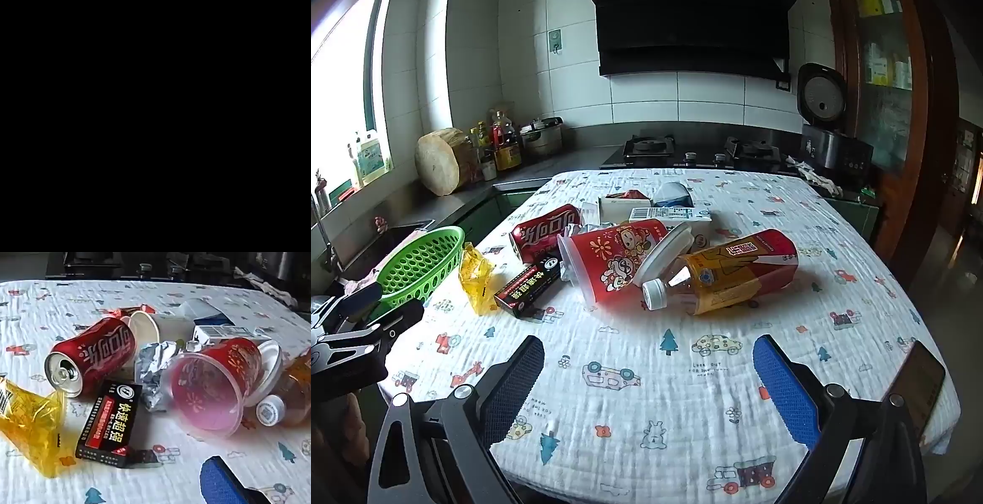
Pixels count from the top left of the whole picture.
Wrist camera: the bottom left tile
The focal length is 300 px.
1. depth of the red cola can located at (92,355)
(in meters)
0.306 meters
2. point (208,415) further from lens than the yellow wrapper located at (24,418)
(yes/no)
yes
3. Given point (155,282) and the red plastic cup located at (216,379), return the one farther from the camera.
point (155,282)
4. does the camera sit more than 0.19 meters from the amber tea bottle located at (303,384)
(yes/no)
yes
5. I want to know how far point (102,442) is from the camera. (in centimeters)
25.4 centimeters
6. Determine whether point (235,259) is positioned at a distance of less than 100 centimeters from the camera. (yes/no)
no
